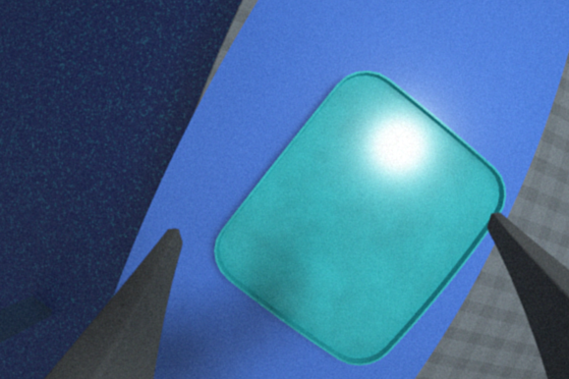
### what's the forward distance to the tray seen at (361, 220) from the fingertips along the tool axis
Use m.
0.19

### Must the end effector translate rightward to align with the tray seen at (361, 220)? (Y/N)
Y

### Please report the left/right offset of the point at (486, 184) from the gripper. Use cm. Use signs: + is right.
+18

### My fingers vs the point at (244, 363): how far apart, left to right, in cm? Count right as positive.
-8

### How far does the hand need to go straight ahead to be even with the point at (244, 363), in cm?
12

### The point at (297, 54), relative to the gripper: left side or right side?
left

